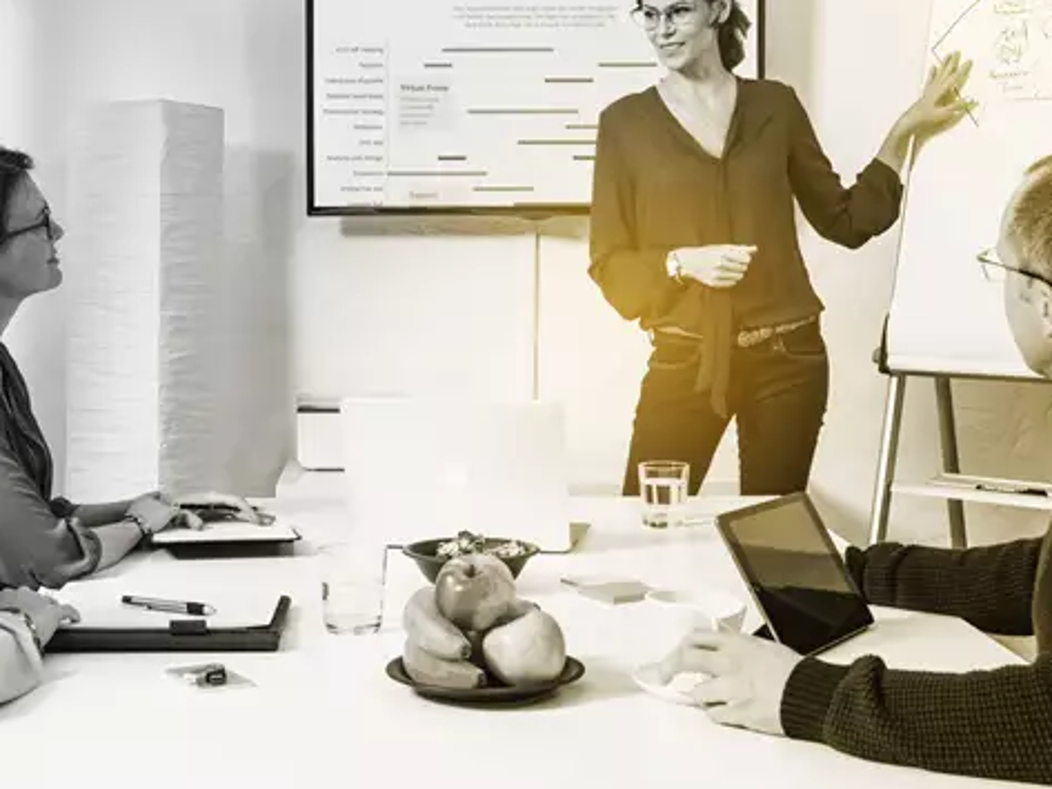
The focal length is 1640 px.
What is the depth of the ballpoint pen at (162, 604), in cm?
201.4
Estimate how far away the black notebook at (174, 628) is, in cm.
186.4
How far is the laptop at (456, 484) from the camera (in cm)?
234.8
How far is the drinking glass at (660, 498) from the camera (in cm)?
264.6
